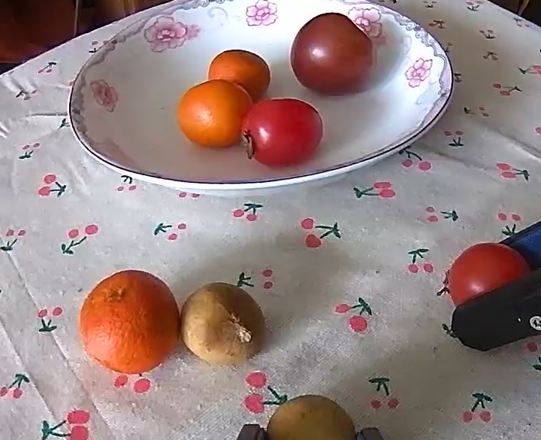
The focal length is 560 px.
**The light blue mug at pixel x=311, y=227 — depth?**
not in the image

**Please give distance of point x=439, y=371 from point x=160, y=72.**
0.219 meters

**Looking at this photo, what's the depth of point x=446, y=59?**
0.257 meters

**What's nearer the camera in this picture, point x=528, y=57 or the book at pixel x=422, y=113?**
no book visible

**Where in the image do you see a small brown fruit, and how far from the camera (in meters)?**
x=311, y=435, 0.137 meters

